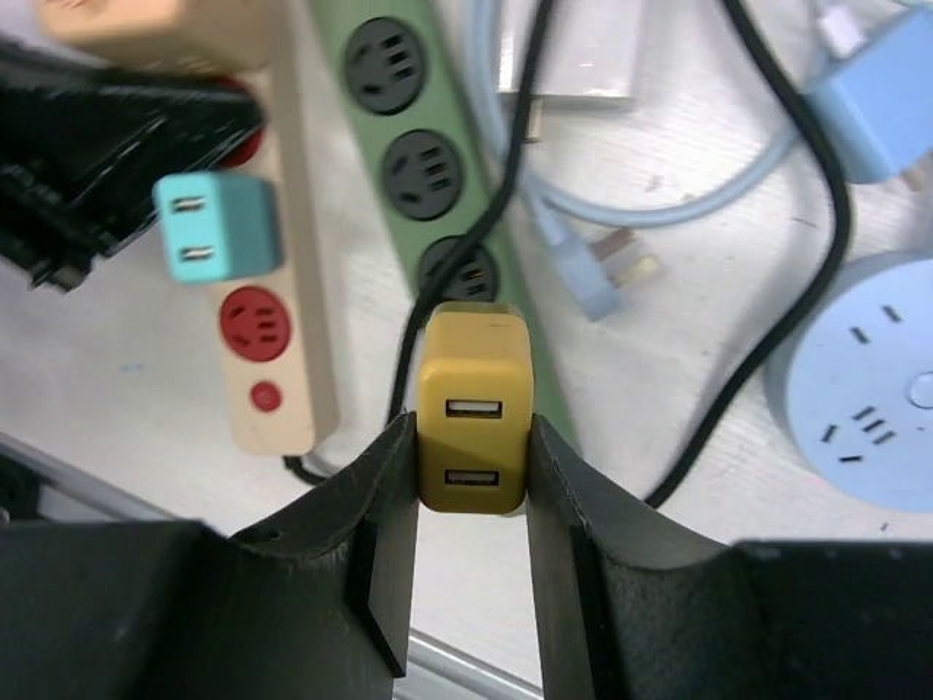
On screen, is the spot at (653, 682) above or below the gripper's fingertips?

below

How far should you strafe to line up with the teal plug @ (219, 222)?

left 0.095 m

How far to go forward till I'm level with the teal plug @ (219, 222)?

0.092 m

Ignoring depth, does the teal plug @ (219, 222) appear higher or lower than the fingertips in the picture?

higher

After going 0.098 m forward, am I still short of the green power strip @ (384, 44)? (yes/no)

yes

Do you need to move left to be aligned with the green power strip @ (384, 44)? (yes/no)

yes

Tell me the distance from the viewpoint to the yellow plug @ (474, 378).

0.126 m

